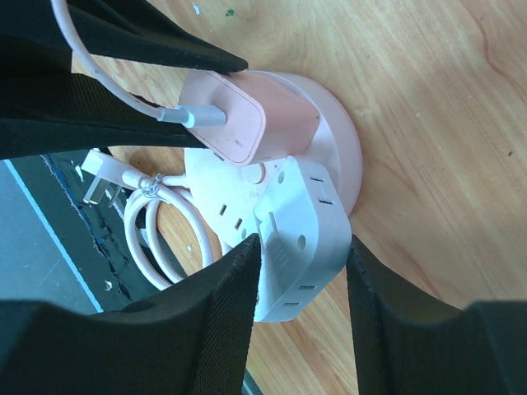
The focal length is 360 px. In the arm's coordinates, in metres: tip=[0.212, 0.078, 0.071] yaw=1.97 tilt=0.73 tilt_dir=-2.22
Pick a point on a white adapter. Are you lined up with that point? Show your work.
White adapter: pixel (298, 220)
Where the gripper would land if lowered vertically: (302, 241)
Gap right in the picture ≈ 0.002 m
Gap up in the picture ≈ 0.012 m
Picture right, in the arm's axes = (cos(yaw), sin(yaw)) = (cos(1.97), sin(1.97)) = (-0.389, 0.921)
Picture up, in the arm's axes = (-sin(yaw), cos(yaw)) = (-0.921, -0.389)
Move = gap right · picture right + gap up · picture up = 0.002 · (-0.389, 0.921) + 0.012 · (-0.921, -0.389) = (-0.012, -0.003) m
Goal = tip + move = (0.212, 0.078) + (-0.012, -0.003) = (0.200, 0.075) m
Distance to move = √((-0.012)² + (-0.003)²) = 0.012 m
Lined up (within 0.02 m)? 0.012 < 0.02, so yes
